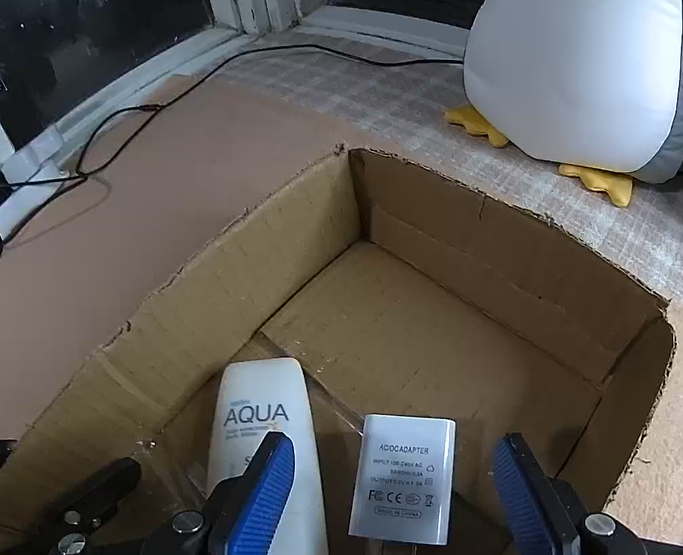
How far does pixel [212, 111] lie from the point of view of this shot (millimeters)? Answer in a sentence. Seen from the camera, pixel [212, 111] lies at a depth of 375 millimetres.
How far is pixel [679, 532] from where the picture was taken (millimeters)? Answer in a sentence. From the viewpoint of this photo, pixel [679, 532] is 116 millimetres away.
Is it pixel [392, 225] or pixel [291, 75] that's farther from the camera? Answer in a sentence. Measured from the camera, the farther of pixel [392, 225] and pixel [291, 75] is pixel [291, 75].
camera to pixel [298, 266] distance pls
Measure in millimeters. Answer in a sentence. The camera is separated from pixel [298, 266] by 212 millimetres.
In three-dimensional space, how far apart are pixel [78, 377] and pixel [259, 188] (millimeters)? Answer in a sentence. The estimated distance from pixel [259, 188] to pixel [78, 377] is 181 millimetres.
